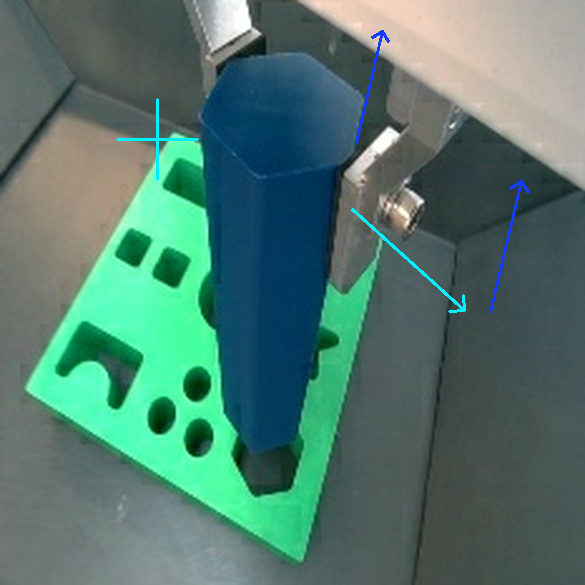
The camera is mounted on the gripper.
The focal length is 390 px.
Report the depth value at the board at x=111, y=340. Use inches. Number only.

12.7

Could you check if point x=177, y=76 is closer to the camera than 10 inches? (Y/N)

N

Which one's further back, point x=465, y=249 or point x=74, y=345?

point x=465, y=249

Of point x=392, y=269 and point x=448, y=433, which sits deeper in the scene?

point x=392, y=269

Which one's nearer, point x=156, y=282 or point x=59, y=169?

point x=156, y=282

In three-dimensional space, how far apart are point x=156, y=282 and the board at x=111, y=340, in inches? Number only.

2.0

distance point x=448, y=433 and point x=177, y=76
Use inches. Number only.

15.6

